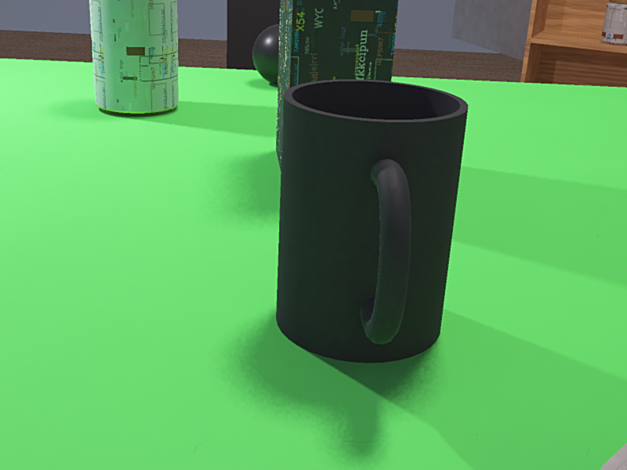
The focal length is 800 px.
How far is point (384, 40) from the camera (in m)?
0.443
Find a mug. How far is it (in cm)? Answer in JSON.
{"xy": [349, 216], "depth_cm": 28.2}
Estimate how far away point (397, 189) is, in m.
0.251
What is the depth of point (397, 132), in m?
0.269
